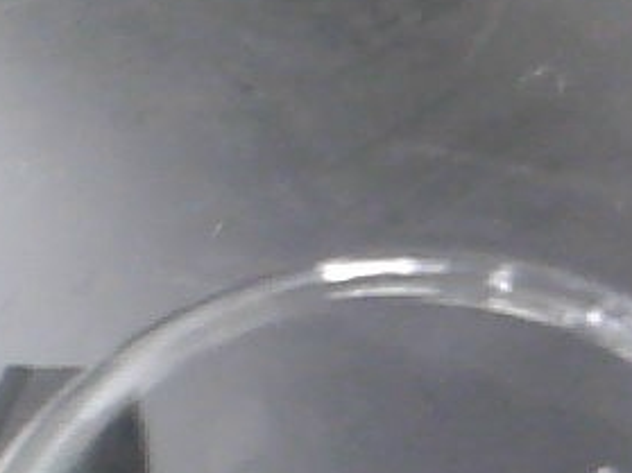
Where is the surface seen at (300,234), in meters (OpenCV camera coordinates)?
(-0.004, -0.001, 0.264)

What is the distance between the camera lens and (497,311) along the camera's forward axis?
12.2cm

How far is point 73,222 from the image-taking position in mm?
288

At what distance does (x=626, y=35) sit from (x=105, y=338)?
18.4 cm

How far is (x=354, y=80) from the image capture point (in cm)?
33.2

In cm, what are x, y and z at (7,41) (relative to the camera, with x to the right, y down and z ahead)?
(-10.9, -7.0, 40.3)

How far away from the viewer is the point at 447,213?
0.857ft

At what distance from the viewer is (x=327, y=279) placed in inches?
4.82

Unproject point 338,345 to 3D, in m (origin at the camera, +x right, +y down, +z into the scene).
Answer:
(0.002, 0.011, 0.120)

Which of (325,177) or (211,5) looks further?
(211,5)

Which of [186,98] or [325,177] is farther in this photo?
[186,98]

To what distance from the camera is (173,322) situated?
0.390 feet

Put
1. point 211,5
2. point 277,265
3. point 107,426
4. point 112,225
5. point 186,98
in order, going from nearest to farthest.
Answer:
point 107,426
point 277,265
point 112,225
point 186,98
point 211,5

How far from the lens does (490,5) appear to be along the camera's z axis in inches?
14.47

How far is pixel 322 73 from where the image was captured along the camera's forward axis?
0.341 metres

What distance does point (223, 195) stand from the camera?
286 millimetres

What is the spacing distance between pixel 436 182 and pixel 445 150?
0.055 ft

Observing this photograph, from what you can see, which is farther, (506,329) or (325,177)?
(325,177)

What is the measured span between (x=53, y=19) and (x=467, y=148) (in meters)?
0.196

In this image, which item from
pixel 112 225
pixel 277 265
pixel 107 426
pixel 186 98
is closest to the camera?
pixel 107 426

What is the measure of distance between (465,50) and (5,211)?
142mm

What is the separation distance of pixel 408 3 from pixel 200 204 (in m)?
0.134

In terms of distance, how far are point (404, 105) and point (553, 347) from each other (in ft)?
0.667
